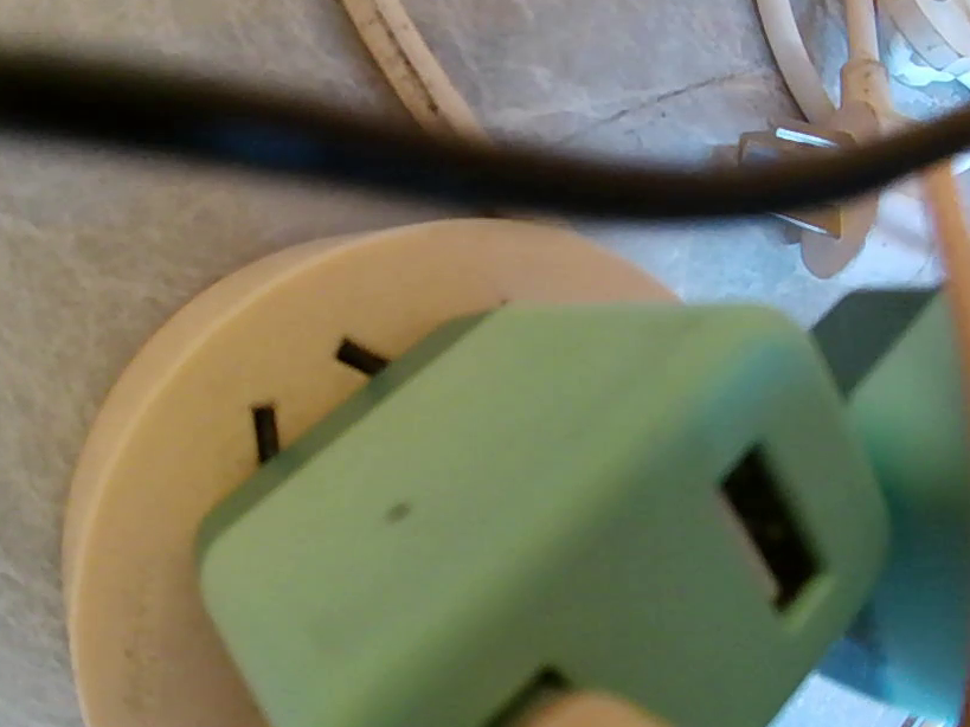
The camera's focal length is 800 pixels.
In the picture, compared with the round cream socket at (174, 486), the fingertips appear lower.
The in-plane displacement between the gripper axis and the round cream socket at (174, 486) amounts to 1.3 inches to the left and 1.3 inches up.
